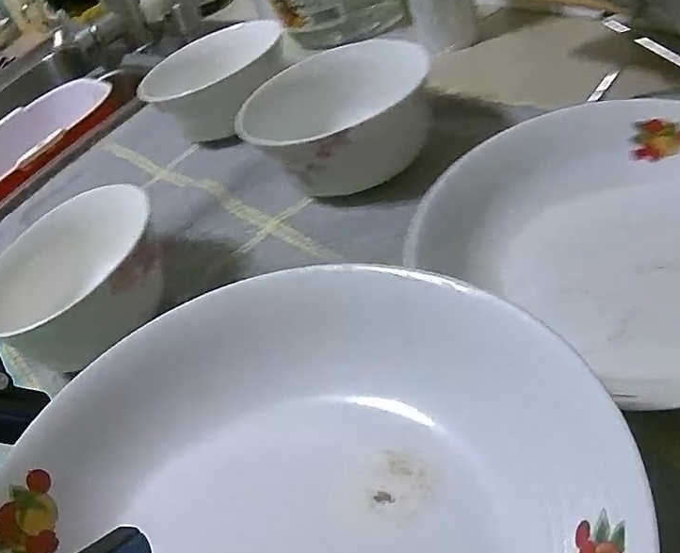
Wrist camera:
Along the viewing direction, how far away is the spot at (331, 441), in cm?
About 17.1 cm.
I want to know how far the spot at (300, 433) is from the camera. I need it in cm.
The depth is 17.5 cm.
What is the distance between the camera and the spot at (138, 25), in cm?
Looks like 77.8 cm.
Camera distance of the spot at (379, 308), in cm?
About 17.1 cm from the camera.
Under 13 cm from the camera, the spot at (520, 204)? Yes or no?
no
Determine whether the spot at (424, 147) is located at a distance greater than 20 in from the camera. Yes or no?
no
